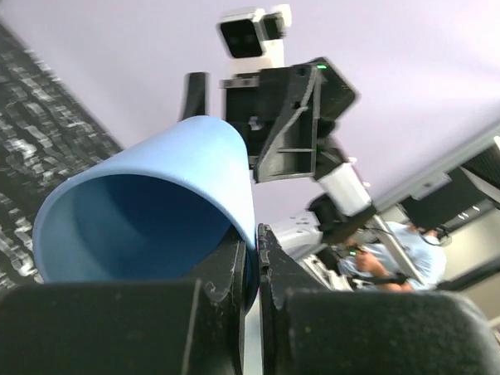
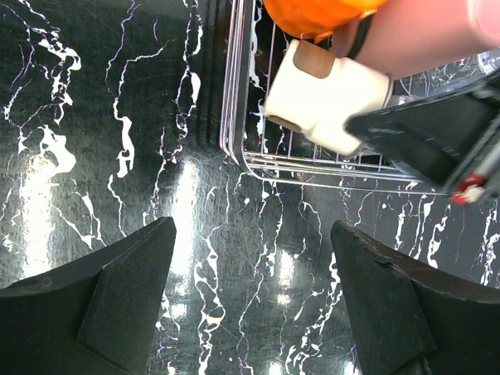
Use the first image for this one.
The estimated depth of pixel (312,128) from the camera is 29.7 centimeters.
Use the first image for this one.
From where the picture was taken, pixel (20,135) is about 60.3 centimeters away.
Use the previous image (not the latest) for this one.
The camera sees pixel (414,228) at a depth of 99.4 centimeters.
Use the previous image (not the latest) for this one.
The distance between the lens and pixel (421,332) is 3.1 centimeters.
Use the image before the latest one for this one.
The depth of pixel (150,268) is 16.3 centimeters.
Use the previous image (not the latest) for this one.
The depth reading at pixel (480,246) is 434.0 centimeters.
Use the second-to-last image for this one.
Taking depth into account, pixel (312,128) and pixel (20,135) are 57.4 centimeters apart.
